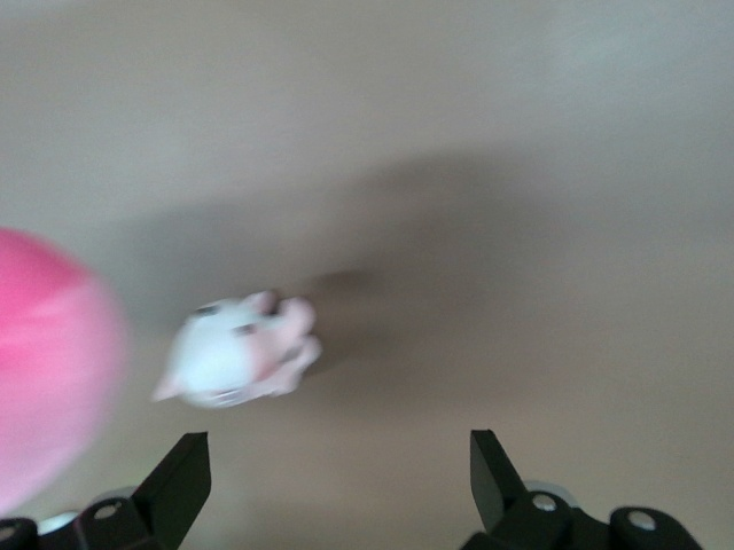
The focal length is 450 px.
Input: Suppose you list the objects from nearest to farthest relative to the camera. Is the small pale plush @ column 241, row 350 listed later than the pink toy @ column 47, row 321?
Output: Yes
Input: Which side edge of the image is the small pale plush @ column 241, row 350 not nearer to than the pink toy @ column 47, row 321, right or left?
Output: Left
Input: Which side of the image, right or left, is nearer to the pink toy @ column 47, row 321?
Output: Left
Input: Nudging the small pale plush @ column 241, row 350 sideways with fingers on its right side in the camera's view: toward the gripper or away from the gripper?
Output: Away from the gripper
Input: Using a camera frame where z increases straight out from the lens, is the z value of the pink toy @ column 47, row 321 larger than that of the small pale plush @ column 241, row 350?
Output: No
